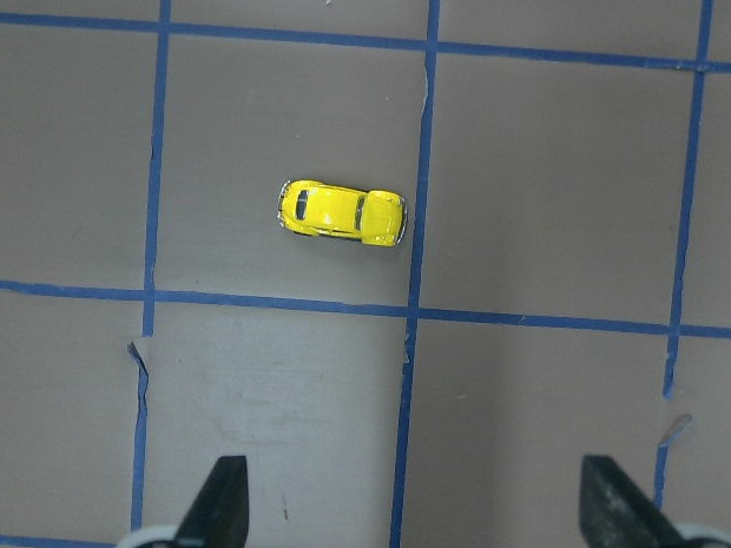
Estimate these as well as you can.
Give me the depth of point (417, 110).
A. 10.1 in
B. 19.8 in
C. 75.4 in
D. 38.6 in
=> B
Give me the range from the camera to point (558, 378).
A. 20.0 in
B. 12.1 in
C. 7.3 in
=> A
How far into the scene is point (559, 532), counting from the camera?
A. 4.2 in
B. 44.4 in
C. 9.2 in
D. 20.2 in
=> D
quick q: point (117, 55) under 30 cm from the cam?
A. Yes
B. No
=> B
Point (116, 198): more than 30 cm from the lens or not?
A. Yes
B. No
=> A
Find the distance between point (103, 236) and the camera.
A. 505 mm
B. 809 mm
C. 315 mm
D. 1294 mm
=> A
